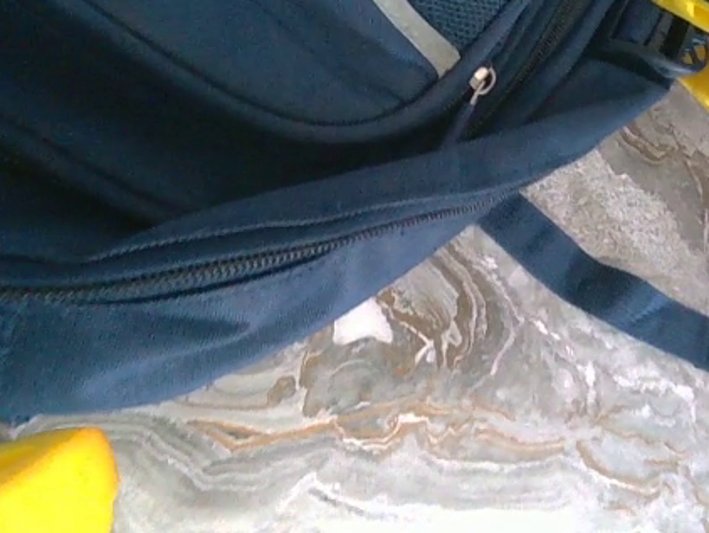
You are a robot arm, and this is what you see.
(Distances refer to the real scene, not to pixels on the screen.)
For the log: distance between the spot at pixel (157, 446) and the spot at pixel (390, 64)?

12.1 cm

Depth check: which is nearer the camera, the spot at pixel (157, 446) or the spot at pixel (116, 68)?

the spot at pixel (116, 68)

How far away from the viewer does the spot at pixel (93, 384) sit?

14.5 cm

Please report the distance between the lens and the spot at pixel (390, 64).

16.3 cm

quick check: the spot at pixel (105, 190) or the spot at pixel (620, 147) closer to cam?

the spot at pixel (105, 190)

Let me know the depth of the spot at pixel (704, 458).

28.8 cm

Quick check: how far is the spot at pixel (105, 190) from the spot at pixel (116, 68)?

2.6 cm

